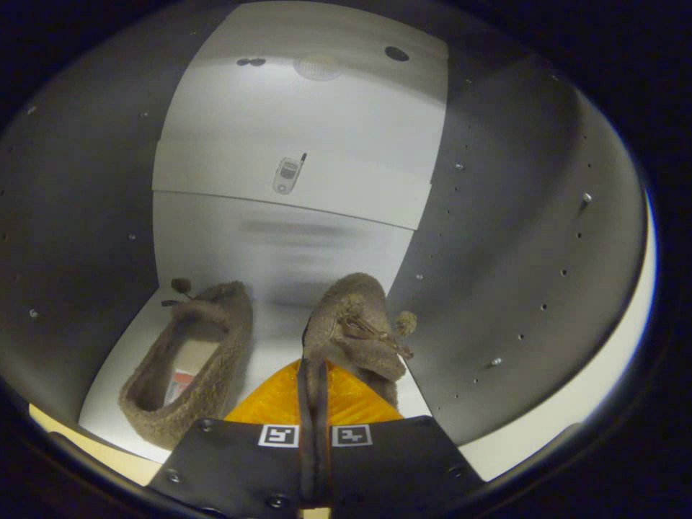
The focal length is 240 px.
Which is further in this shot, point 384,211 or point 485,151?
point 384,211

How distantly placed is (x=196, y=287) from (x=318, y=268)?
179 millimetres

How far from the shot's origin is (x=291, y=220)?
0.27 m

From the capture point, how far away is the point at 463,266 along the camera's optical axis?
21.7 cm

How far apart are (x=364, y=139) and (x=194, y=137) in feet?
0.65

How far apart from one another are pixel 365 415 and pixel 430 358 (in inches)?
7.06

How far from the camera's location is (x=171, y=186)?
21.2cm

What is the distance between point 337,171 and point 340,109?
0.297 ft

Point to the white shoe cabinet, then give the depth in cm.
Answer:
(290, 216), 26.9 cm

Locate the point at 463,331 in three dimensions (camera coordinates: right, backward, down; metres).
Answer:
(0.114, -0.195, 0.075)

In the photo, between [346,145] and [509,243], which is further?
[346,145]

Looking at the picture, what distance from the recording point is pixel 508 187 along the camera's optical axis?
0.16m

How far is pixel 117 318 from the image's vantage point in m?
0.15

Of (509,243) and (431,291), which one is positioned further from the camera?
(431,291)

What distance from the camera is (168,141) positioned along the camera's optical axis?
0.604 ft

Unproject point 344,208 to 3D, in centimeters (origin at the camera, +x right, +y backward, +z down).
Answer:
(-0.1, -28.0, -7.0)

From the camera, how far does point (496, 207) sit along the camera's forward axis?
0.18 metres

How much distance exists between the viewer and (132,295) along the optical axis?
188mm
